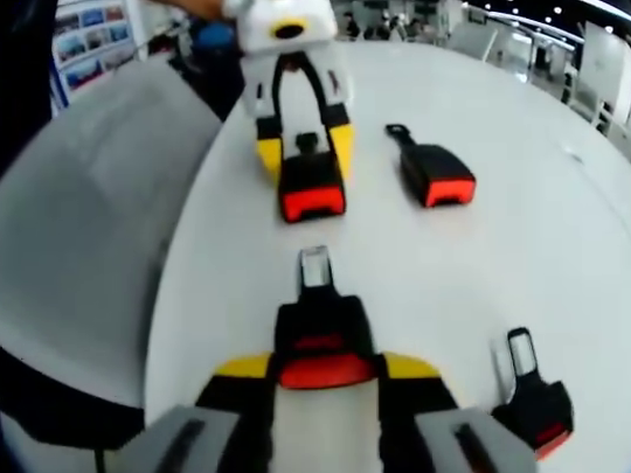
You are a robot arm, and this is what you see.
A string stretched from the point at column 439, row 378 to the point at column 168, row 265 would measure 0.213 metres.
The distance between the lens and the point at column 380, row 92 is 0.396 metres.
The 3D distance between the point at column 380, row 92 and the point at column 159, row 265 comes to 0.448 metres.
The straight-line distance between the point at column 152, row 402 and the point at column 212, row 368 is 0.058 metres.
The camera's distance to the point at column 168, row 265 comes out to 0.188 metres.
